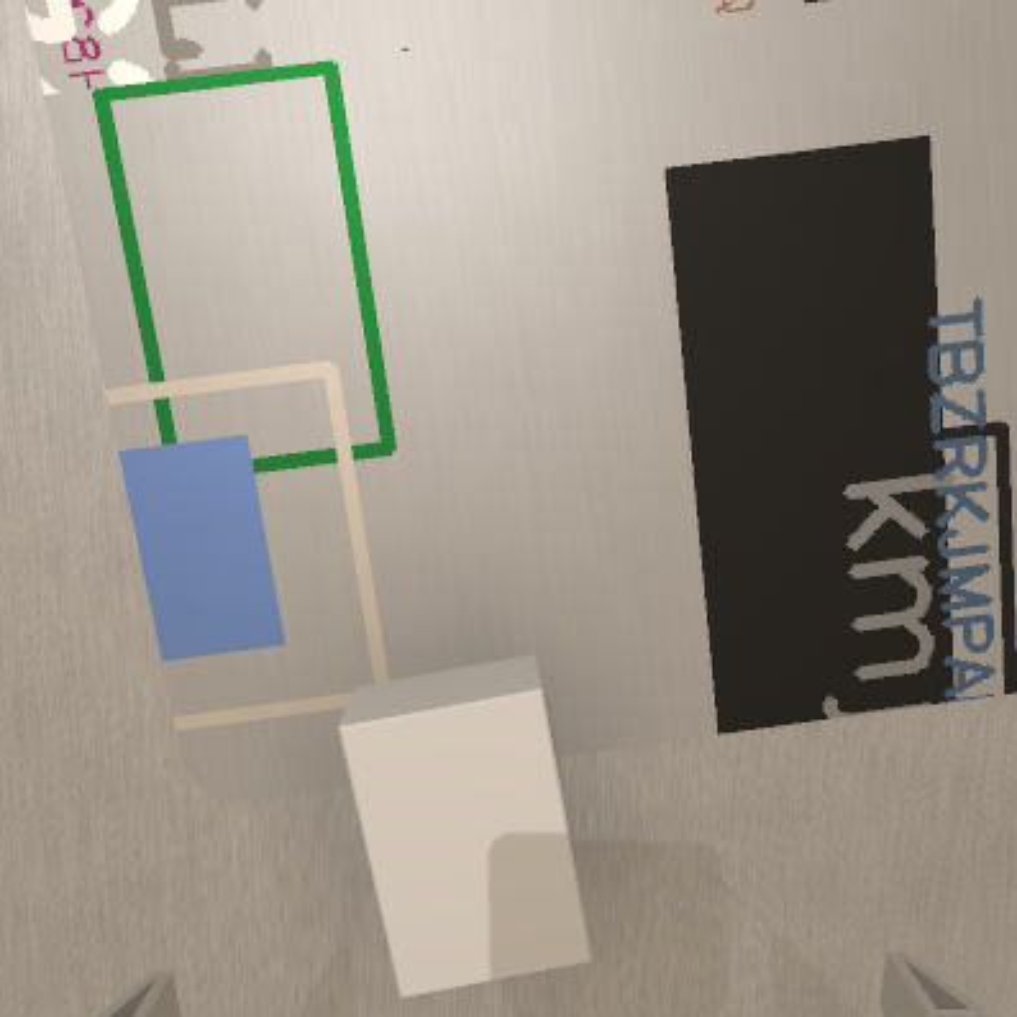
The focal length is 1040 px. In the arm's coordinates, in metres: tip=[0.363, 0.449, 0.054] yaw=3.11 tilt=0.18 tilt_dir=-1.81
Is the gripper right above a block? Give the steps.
Block: at (464, 826)
Going straight down, the gripper lands at: (511, 768)
Error right in the image ≈ -0.011 m
Error up in the image ≈ -0.013 m
Image right, in the arm's axes = (cos(yaw), sin(yaw)) = (cos(3.11), sin(3.11)) = (-1.000, 0.032)
Image up, in the arm's axes = (-sin(yaw), cos(yaw)) = (-0.032, -1.000)
Move = error right × image right + error up × image up = -0.011 × (-1.000, 0.032) + (-0.013) × (-0.032, -1.000) = (0.011, 0.013) m
Target = tip + move = (0.363, 0.449) + (0.011, 0.013) = (0.374, 0.462) m
Distance to move = √(0.011² + 0.013²) = 0.017 m
Lined up (within 0.02 m)? 0.017 < 0.02, so yes
